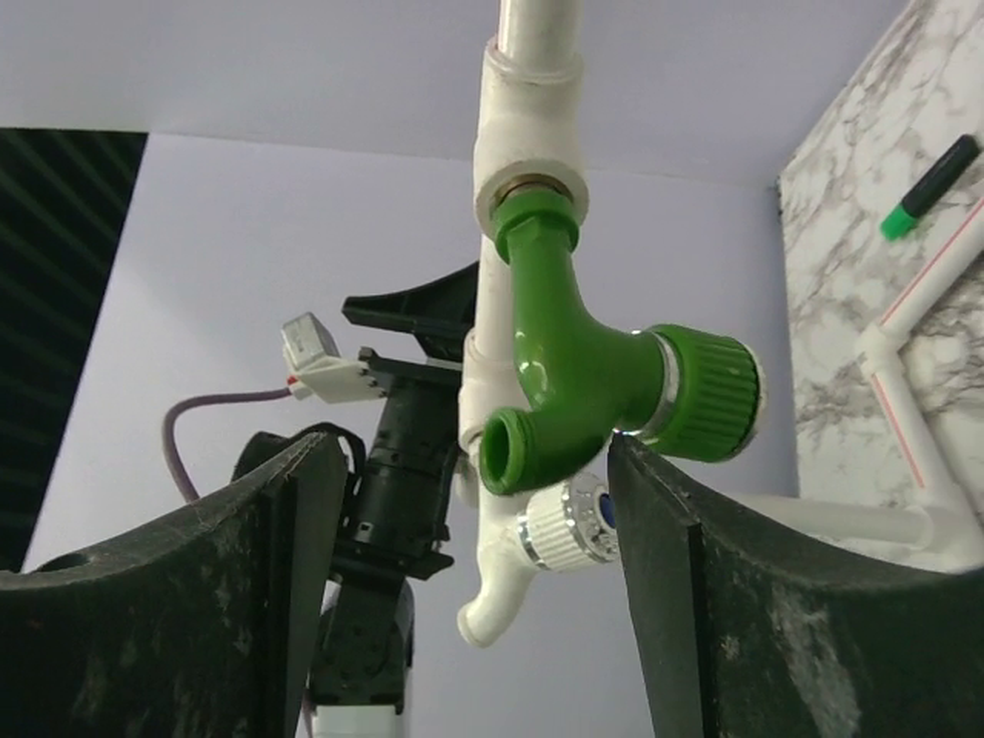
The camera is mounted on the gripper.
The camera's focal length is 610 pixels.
Q1. Along the approach direction, how far is the green faucet located at <575, 362> past the fingertips? Answer in cm. Reply in plain English.
A1. The green faucet located at <575, 362> is 1.8 cm ahead.

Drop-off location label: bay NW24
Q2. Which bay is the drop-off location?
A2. The drop-off location is bay NW24.

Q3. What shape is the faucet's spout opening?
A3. The spout opening is round.

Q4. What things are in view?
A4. Two faucets, white pipes, a marker, a robot arm, gripper jaws

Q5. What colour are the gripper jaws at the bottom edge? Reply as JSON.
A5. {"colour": "black"}

